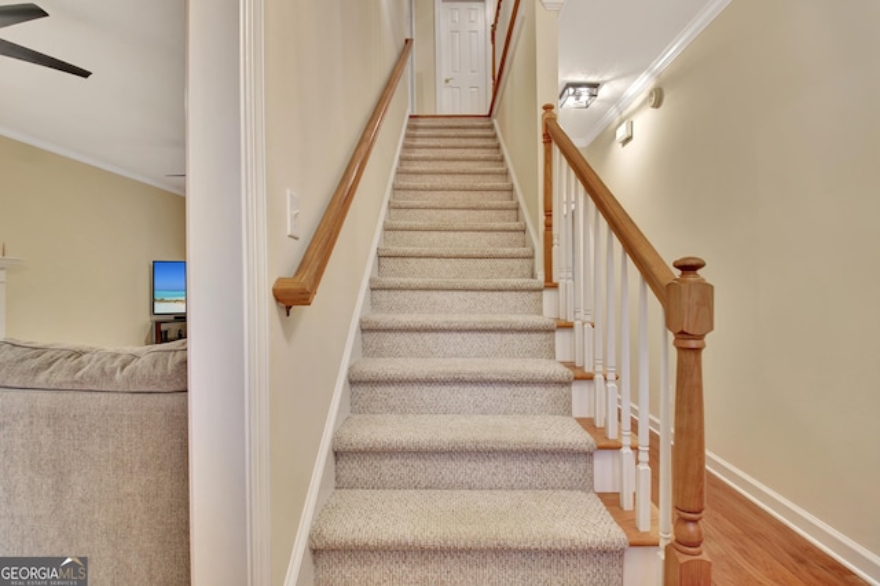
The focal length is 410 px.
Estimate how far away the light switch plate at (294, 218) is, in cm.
107.1
